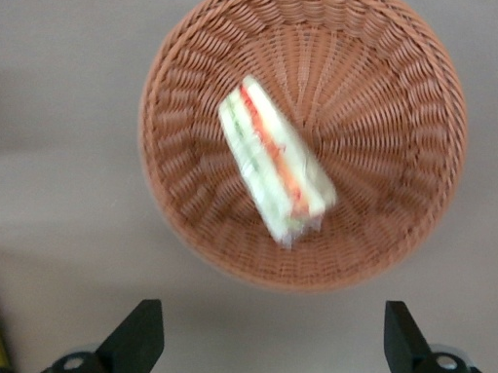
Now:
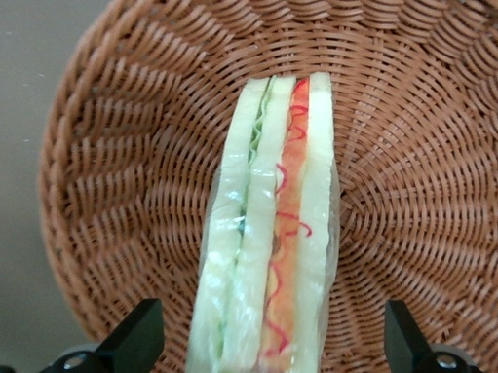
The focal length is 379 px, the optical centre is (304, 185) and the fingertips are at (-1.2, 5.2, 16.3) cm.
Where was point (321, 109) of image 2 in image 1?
[257, 92]
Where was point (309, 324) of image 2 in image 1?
[305, 182]
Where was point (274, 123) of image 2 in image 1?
[241, 115]
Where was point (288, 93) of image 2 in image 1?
[239, 96]
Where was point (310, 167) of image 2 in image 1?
[267, 122]
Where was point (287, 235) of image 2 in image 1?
[276, 156]
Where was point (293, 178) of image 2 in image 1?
[263, 131]
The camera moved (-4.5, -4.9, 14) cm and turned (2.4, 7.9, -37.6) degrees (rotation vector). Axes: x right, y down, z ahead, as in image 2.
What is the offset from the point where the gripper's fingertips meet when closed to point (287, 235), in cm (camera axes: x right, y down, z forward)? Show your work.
Match in image 1: (276, 156)
Lens distortion: small
With the camera's turn undone = (276, 156) rotated by (-2.4, -7.9, 37.6) degrees = (245, 143)
Disparity in y = 143 - 235 = -92 px
Pixels from centre = 143 - 185 = -42 px
Depth = (focal length × move down - pixels from centre × move ahead) / disparity = (379 × (-4.9) - (-42) × 14) / (-92) = (-1857.1 - (-588)) / (-92) = -1269.1 / (-92) = 13.8 cm
Right of the camera = (x - centre x) × depth / focal length = (287 - 304) × 13.8 / 379 = -0.6 cm
Down from the camera = (y - centre y) × depth / focal length = (235 - 185) × 13.8 / 379 = 1.8 cm
Offset = (right, down, depth) - fingertips = (-0.6, 1.8, 13.8) - (-1.2, 5.2, 16.3) = (0.6, -3.4, -2.5) cm
Between the fingers? no
